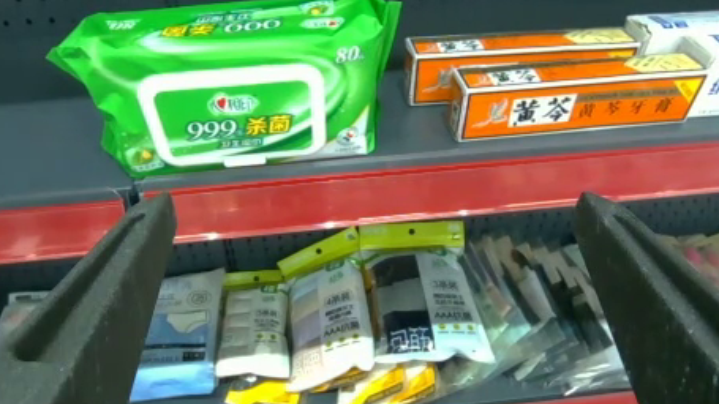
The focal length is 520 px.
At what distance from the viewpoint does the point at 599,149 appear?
41.6cm

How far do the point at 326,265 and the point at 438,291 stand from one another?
175mm

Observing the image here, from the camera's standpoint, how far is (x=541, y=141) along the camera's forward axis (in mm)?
418

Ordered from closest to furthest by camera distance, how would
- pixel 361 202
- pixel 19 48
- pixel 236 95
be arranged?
1. pixel 236 95
2. pixel 361 202
3. pixel 19 48

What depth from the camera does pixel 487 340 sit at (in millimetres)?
709

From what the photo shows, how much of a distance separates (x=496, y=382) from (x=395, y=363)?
0.624 feet

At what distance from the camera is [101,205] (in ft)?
1.18

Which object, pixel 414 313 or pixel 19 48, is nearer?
pixel 19 48

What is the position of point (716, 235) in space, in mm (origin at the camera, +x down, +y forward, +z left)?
(60, 915, -622)

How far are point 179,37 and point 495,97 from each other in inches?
9.06

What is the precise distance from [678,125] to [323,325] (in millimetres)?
488

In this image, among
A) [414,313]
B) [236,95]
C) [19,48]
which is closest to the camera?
[236,95]

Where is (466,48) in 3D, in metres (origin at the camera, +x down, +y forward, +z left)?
(-0.127, 0.434, -0.088)

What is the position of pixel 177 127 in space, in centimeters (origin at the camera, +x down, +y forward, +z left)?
(-4.9, 33.1, 11.9)

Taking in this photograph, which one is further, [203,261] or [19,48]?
[203,261]

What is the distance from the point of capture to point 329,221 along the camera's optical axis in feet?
1.27

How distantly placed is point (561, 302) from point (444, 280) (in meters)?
0.23

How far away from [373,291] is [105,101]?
0.51m

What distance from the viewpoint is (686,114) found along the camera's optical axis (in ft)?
1.41

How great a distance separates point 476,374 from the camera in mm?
698

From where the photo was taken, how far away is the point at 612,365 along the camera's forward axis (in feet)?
2.64

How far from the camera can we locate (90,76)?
1.001 feet

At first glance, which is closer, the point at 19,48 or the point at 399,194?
the point at 399,194
